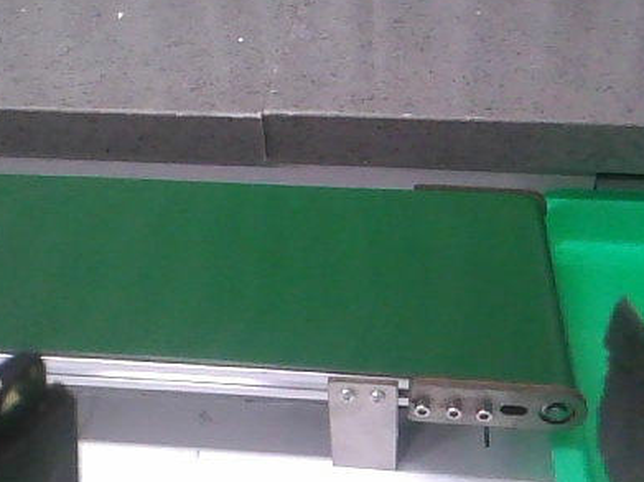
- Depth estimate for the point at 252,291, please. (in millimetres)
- It's roughly 439 mm from the lens.
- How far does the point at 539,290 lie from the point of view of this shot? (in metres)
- Estimated at 0.436 m.
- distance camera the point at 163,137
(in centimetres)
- The point at 163,137 sits about 55.1 cm away.
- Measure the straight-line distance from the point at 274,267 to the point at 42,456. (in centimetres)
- Just about 34.6 cm.
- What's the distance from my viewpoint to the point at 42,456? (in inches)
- That's 4.2 in.
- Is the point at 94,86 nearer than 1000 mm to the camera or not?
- Yes.
